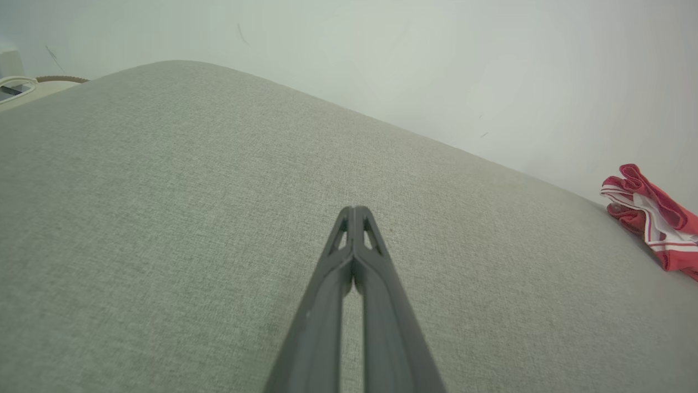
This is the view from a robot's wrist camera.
Q1. ok so the spot at (540,253) and the spot at (422,95), which one is further away from the camera in this shot
A1. spot at (422,95)

Q2. Which object, the spot at (597,297) or the spot at (537,53), has more distance to the camera?
A2. spot at (537,53)

Q3. How far is the spot at (540,253) away from the spot at (597,297) in millimetres? Leave out the unit.
A3. 60

Q4. Straight-line distance, the spot at (537,53) to the spot at (423,243) in millimetres? Leave out the unit.
A4. 519

Q5. Range to the spot at (423,243) in millimetres? Leave out the unit.
A5. 221

Q6. distance camera the spot at (600,283)
Answer in millimetres. Leave out the unit.
A6. 258

Q7. Depth estimate for the spot at (70,243), please. Answer in millimetres. Leave out the unit.
A7. 144

Q8. I'm wondering how far the spot at (600,283) is from the spot at (70,243). Answer in millimetres. Leave out the unit.
A8. 422

